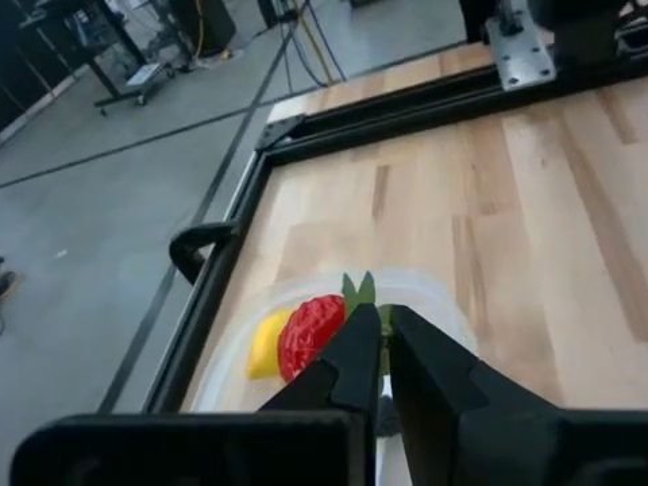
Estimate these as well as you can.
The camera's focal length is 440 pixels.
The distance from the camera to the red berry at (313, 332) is 5 inches.
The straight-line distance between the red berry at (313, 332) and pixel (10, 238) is 138 inches.
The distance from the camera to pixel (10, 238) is 116 inches.
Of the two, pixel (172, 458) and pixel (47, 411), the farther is pixel (47, 411).
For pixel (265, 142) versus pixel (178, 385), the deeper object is pixel (265, 142).
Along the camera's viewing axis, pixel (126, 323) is 72 inches out.
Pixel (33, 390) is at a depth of 69 inches.
